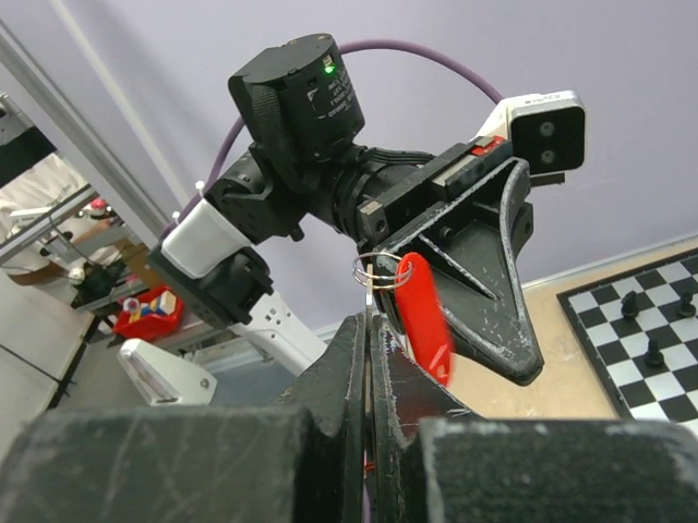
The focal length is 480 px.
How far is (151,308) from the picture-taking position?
1322 millimetres

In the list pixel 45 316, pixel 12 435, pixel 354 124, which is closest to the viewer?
pixel 354 124

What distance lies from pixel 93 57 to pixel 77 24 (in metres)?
0.04

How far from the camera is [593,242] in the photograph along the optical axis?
84.7 centimetres

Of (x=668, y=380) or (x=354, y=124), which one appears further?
(x=668, y=380)

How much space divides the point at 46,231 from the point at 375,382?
1.24m

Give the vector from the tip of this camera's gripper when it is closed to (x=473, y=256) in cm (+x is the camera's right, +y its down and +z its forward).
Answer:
(5.4, -3.1, 7.7)

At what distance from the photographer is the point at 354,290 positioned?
0.95 m

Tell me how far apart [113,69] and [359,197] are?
593 mm

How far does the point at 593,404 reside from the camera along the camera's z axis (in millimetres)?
644

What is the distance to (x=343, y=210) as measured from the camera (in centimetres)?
28.7

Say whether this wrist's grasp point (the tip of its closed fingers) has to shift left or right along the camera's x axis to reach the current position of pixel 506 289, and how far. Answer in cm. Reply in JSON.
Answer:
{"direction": "right", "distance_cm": 6.4}

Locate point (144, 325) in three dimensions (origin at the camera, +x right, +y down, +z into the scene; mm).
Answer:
(-549, 173, 1299)

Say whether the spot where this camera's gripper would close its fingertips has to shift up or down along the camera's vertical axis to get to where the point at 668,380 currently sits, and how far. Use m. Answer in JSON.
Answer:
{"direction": "down", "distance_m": 0.131}

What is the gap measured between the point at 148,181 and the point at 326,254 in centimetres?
32.8

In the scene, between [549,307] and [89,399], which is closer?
[549,307]

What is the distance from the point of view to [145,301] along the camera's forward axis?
137.1 centimetres

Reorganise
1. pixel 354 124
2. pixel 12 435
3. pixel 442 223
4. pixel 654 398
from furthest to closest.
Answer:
pixel 12 435 → pixel 654 398 → pixel 354 124 → pixel 442 223

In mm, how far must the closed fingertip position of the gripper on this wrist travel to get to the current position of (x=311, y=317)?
865

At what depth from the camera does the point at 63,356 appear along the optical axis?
2.87 metres

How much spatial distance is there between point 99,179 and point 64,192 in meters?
0.96

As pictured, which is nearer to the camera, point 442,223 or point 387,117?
point 442,223

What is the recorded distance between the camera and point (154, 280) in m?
1.39

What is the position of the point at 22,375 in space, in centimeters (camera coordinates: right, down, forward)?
(-174.8, 61.2, 259.7)

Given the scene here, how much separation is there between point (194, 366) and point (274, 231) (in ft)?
2.37

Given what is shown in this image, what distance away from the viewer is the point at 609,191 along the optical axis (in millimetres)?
783

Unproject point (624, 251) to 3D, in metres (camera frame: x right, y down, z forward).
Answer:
(0.516, -0.019, 0.857)
